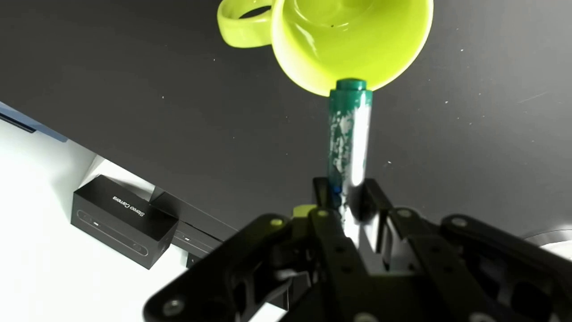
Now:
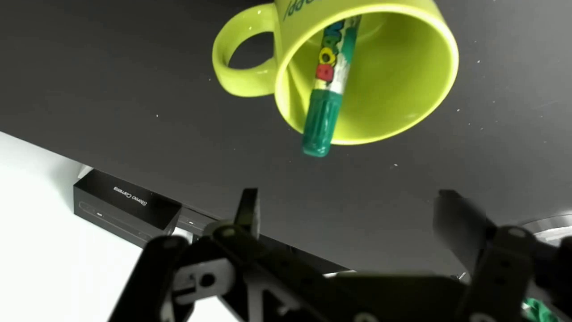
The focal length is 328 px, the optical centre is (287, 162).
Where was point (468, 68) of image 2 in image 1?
[451, 57]
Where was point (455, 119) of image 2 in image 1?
[444, 112]
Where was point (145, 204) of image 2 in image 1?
[142, 214]
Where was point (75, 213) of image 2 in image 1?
[72, 222]
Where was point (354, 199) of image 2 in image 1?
hidden
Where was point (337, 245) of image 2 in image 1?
hidden
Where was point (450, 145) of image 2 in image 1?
[441, 142]
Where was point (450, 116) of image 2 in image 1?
[439, 109]
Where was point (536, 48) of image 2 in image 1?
[514, 38]
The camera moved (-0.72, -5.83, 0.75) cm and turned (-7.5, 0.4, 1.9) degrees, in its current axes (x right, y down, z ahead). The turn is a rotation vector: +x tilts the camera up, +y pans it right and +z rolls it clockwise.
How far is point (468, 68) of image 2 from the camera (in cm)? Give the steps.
Same point in image 1: (451, 57)
Lens distortion: small
Corrected for the turn = (451, 57) rotated by (7.5, -0.4, -1.9) degrees = (452, 2)
Disparity in y = 2 − 68 = -66 px
Pixels from centre = 2 − 162 = -160 px
Depth = (focal length × move down − pixels from centre × move ahead) / disparity = (328 × (-5.83) − (-160) × 0.75) / (-66) = (-1912.24 − (-120)) / (-66) = -1792.24 / (-66) = 27.2 cm
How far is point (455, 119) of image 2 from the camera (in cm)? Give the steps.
Same point in image 1: (444, 112)
Lens distortion: small
Corrected for the turn = (444, 112) rotated by (7.5, -0.4, -1.9) degrees = (443, 62)
Disparity in y = 62 − 119 = -57 px
Pixels from centre = 62 − 162 = -100 px
Depth = (focal length × move down − pixels from centre × move ahead) / disparity = (328 × (-5.83) − (-100) × 0.75) / (-57) = (-1912.24 − (-75)) / (-57) = -1837.24 / (-57) = 32.2 cm
